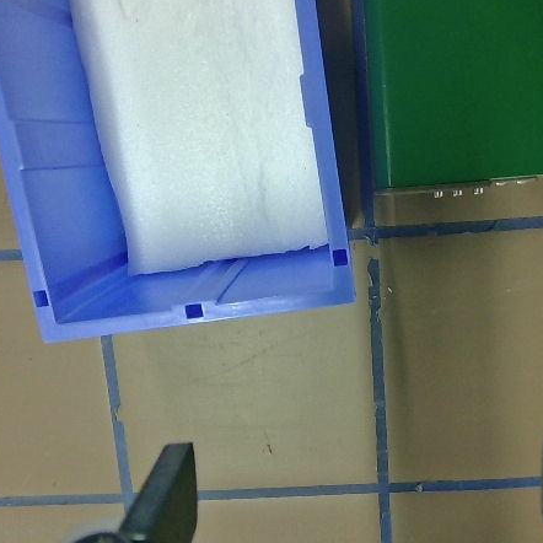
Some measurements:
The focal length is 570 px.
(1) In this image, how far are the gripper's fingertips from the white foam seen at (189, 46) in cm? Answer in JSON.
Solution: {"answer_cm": 36.0}
